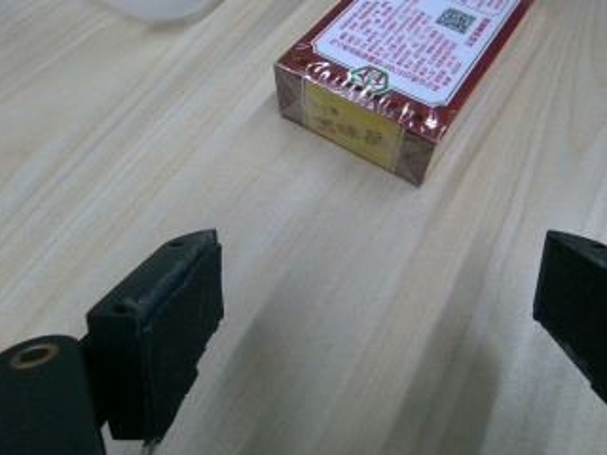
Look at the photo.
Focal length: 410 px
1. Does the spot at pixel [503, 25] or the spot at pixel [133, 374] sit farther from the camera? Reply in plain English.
The more distant is the spot at pixel [503, 25].
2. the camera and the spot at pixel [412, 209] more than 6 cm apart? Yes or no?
Yes.
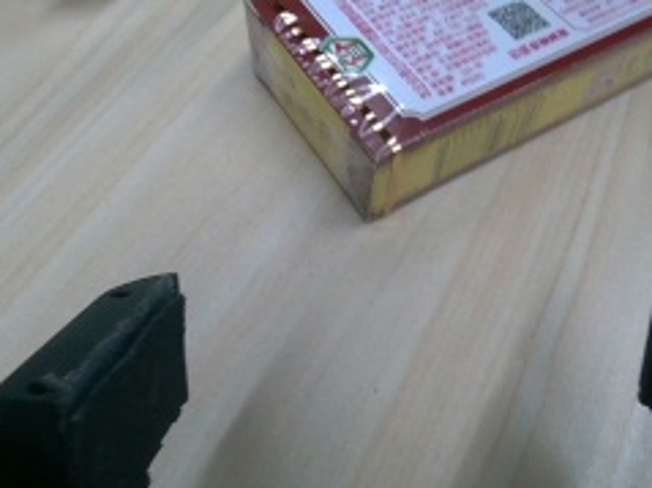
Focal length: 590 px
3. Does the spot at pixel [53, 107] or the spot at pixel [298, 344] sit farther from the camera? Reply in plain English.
The more distant is the spot at pixel [53, 107].
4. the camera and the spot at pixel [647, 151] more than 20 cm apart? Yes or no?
No.
